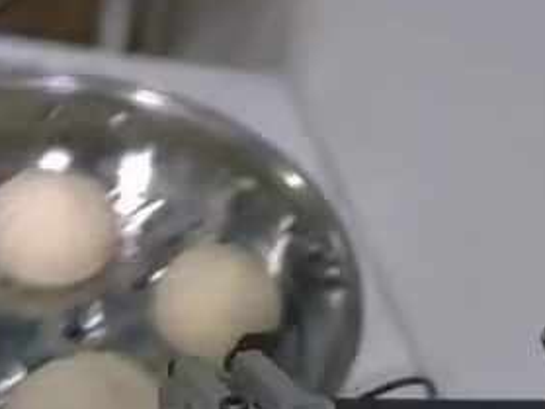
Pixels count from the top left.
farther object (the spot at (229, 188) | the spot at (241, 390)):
the spot at (229, 188)
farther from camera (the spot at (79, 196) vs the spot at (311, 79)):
the spot at (311, 79)
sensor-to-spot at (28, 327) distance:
38.4 cm
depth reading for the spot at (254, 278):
38.9 cm
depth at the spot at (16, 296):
39.8 cm
